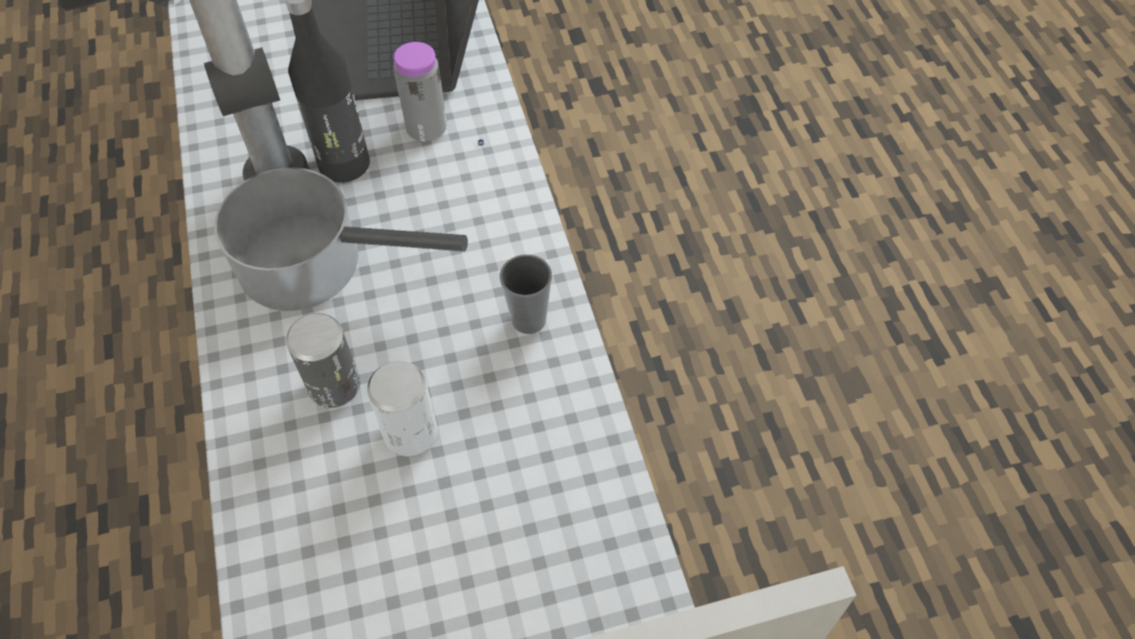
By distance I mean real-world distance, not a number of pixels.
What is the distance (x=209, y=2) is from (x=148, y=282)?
45.79 inches

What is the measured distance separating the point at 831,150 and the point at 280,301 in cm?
153.3

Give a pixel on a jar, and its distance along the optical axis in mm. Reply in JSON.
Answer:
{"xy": [420, 91], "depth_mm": 1412}

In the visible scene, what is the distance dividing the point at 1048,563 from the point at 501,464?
1.185 meters

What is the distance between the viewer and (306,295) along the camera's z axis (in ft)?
4.318

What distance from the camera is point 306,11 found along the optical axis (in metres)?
1.236

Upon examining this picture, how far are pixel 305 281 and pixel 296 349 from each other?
0.157 metres

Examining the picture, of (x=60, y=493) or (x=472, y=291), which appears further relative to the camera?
(x=60, y=493)

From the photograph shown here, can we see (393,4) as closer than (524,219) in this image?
No

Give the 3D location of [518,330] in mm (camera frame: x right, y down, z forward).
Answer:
(-64, 14, 1315)

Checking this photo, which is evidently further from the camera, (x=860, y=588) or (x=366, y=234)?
(x=860, y=588)

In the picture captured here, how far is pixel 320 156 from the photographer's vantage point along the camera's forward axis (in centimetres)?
142.2

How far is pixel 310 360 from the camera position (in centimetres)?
115.8

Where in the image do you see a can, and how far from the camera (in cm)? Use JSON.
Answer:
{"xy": [323, 359], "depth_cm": 116.2}

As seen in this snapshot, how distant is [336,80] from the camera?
1.312 meters

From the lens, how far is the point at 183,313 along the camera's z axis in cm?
217.0

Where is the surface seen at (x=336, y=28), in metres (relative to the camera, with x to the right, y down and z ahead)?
(-0.372, -0.468, 1.623)

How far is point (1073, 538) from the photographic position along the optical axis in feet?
6.155

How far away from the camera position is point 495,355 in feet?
4.257
